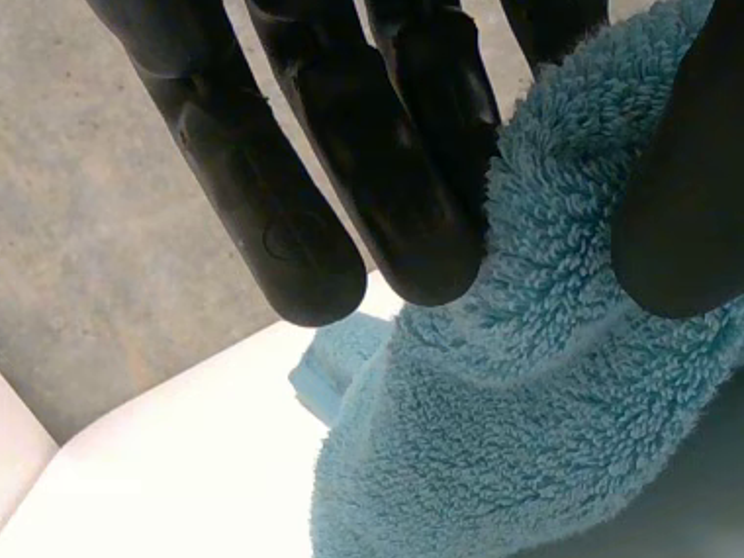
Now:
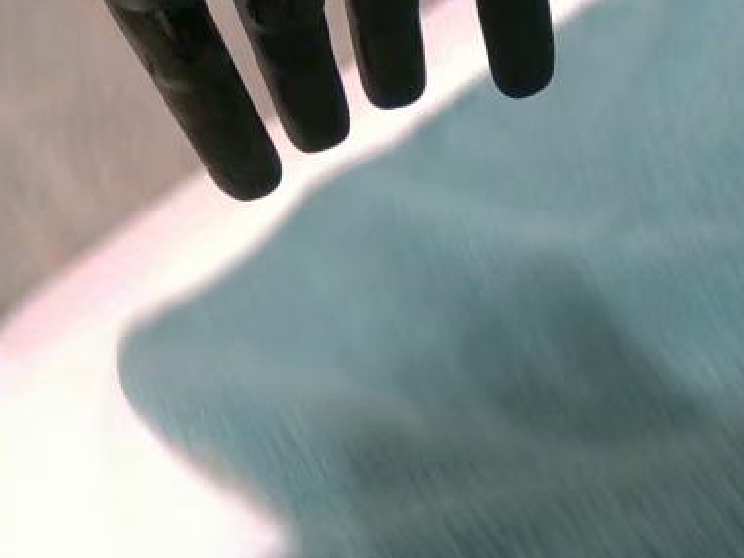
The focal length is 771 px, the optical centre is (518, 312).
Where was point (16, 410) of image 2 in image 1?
[57, 533]
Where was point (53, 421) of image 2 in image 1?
[87, 555]
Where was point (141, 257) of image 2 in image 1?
[226, 387]
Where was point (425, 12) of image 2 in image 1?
hidden
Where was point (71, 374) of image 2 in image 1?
[121, 504]
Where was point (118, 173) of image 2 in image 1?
[224, 300]
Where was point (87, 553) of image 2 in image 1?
out of view
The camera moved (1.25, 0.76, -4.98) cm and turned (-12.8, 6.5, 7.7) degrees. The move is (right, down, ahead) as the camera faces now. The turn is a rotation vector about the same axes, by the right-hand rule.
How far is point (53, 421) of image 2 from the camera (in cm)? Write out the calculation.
Same point in image 1: (87, 555)
Lens distortion: small
Corrected for the turn = (87, 555) rotated by (12.8, -6.5, -7.7) degrees = (18, 447)
Shift in x = 18 - 53 = -35 px
Pixels from centre = 18 - 518 = -500 px
Depth = (focal length · move right - pixels from centre · move ahead) / shift = (771 · 1.25 - (-500) · (-4.98)) / (-35) = (963.75 - 2490) / (-35) = -1526.25 / (-35) = 43.6 cm
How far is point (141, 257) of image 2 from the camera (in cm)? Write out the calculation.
Same point in image 1: (226, 387)
Lens distortion: small
Corrected for the turn = (226, 387) rotated by (12.8, -6.5, -7.7) degrees = (124, 260)
Shift in x = 124 - 141 = -17 px
Pixels from centre = 124 - 518 = -394 px
Depth = (focal length · move right - pixels from centre · move ahead) / shift = (771 · 1.25 - (-394) · (-4.98)) / (-17) = (963.75 - 1962.12) / (-17) = -998.37 / (-17) = 58.7 cm
